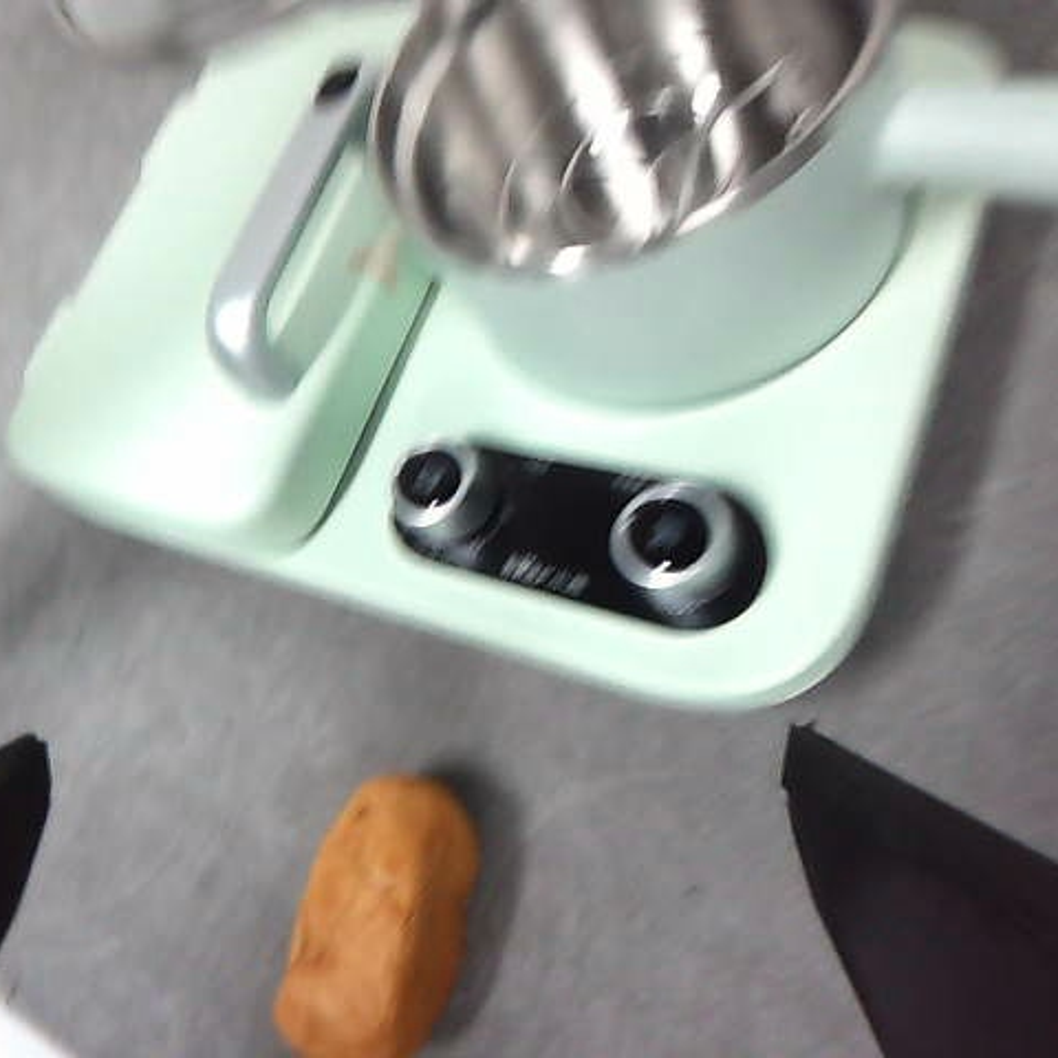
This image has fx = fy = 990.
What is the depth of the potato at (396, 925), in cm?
33.2
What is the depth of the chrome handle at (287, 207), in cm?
36.9
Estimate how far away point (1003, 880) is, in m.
0.084
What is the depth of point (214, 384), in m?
0.385
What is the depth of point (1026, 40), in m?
0.383
